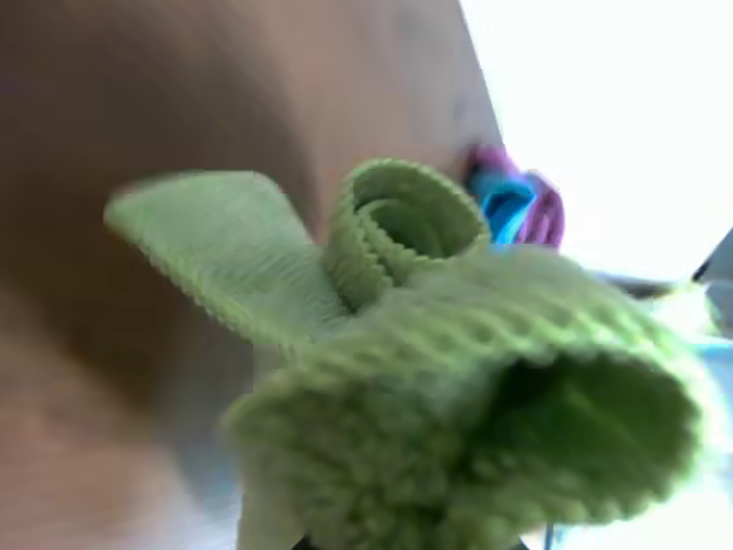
[request] Depth comparison between the point at x=228, y=330 and the point at x=677, y=272: which is farther?
[reply] point at x=677, y=272
[request] Range to the point at x=207, y=172 in centimetres? Digits only.
[reply] 18.1
[request] How far off is the point at x=105, y=46 from whoever took this picture in centimetres? Digits only.
[reply] 14.2
[request] Give me the range from the camera to the point at x=596, y=89. In centimetres, please. Digits only.
[reply] 56.5
